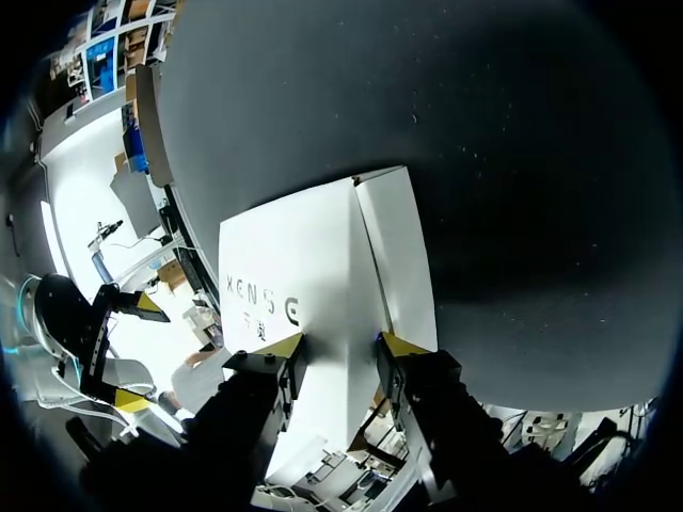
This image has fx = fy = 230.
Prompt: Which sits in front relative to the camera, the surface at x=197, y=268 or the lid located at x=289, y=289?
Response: lid located at x=289, y=289

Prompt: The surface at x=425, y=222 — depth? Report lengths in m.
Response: 0.113

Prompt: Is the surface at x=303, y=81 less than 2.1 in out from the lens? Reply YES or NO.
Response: NO

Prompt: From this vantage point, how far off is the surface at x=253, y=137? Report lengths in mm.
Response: 172

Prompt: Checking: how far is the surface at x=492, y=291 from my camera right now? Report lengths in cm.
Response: 10.3

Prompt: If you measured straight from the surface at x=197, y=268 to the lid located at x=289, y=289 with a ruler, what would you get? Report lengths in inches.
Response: 50.8

